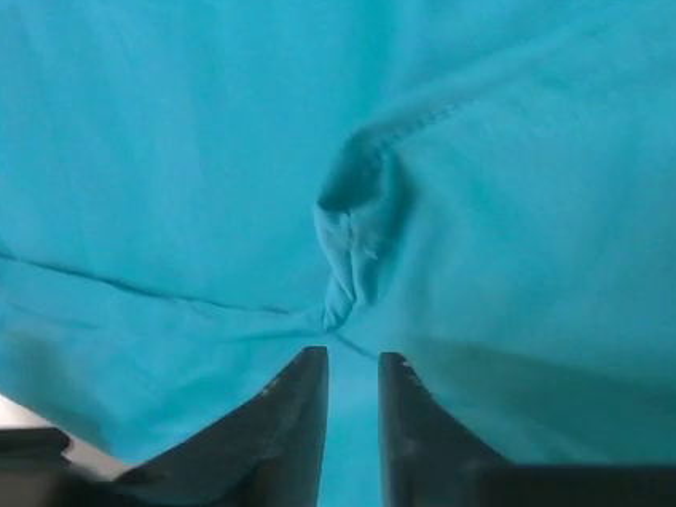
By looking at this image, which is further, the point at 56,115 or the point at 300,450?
the point at 56,115

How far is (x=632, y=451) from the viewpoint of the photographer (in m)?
0.159

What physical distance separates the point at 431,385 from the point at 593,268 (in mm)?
64

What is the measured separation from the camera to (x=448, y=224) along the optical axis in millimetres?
180

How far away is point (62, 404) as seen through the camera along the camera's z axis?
1.127 ft

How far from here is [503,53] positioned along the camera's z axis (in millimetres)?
162

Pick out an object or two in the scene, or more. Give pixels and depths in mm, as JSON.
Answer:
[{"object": "cloth", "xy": [585, 147], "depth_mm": 154}, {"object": "small pucker", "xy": [351, 235], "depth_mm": 195}]

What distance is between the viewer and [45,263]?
12.54 inches

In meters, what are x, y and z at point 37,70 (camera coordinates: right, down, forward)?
(-0.132, -0.080, 0.290)

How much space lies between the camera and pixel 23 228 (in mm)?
324

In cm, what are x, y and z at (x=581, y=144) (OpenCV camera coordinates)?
(6.1, -2.7, 15.5)

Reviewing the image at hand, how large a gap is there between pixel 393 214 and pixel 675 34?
0.284 ft

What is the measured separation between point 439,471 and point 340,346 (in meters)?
0.136

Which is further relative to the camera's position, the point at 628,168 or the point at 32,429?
the point at 32,429

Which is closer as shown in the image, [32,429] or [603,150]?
[603,150]

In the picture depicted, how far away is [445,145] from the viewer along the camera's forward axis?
17.7 cm

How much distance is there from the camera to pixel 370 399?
0.684 ft

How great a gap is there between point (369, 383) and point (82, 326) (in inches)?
6.64
